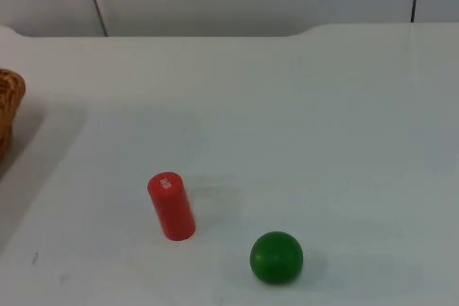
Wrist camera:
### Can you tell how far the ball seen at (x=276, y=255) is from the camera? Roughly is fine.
About 0.45 metres.

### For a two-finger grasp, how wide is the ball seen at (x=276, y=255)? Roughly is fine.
roughly 0.04 metres

